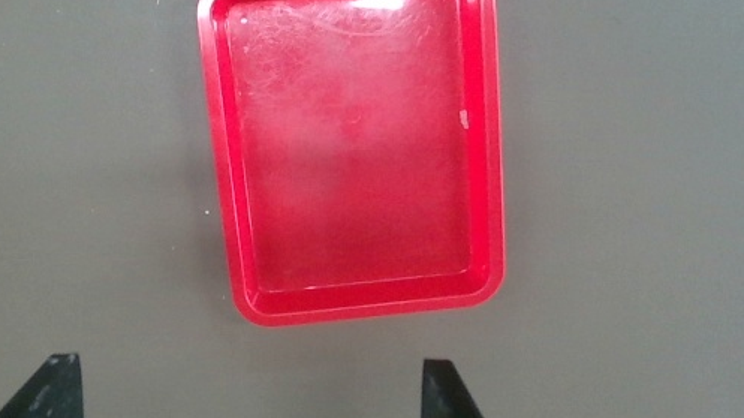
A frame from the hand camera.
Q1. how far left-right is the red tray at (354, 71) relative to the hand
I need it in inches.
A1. right 2.8 inches

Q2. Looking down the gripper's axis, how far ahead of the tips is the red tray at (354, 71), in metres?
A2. 0.401 metres

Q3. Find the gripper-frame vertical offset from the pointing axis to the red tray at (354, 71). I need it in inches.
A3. up 3.9 inches

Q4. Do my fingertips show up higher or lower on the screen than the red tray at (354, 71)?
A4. lower

